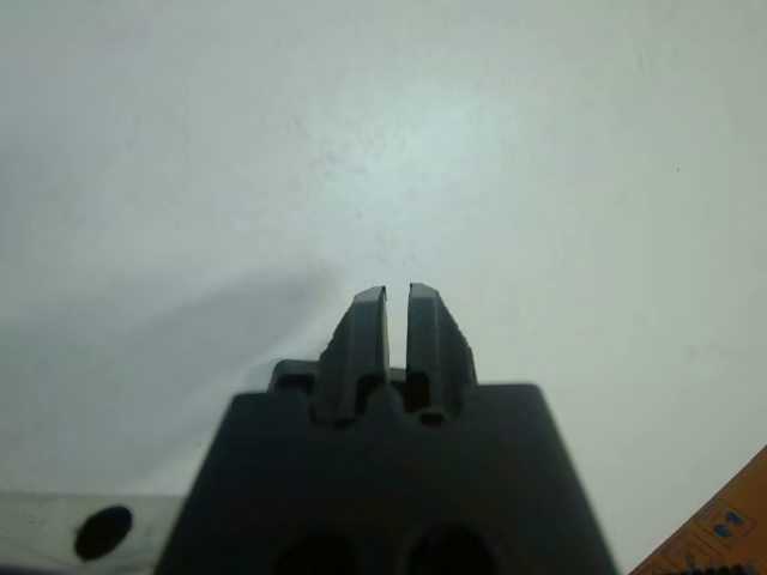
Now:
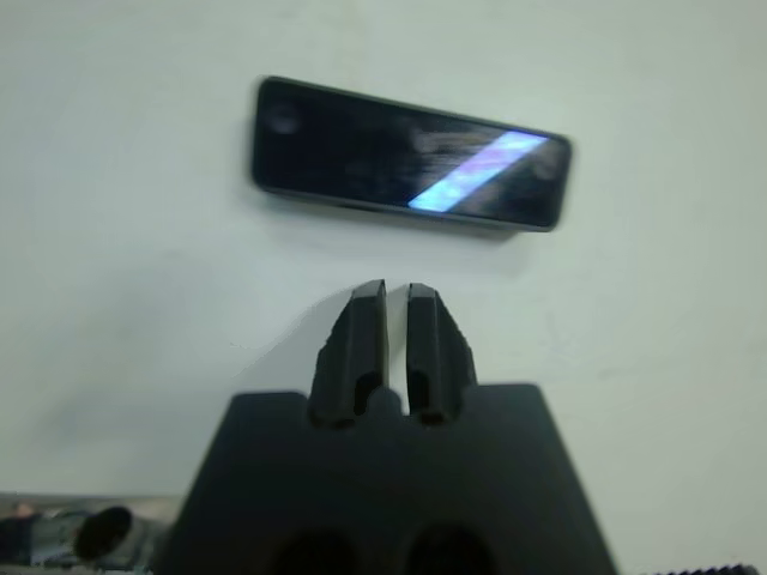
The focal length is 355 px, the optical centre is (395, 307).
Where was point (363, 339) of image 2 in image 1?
on the gripper
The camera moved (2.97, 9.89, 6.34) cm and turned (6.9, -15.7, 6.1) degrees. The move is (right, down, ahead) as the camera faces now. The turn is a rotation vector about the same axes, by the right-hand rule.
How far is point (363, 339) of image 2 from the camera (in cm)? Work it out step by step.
In image 1: it moves with the camera, so can't triangulate
Estimated depth ≈ 8.4 cm
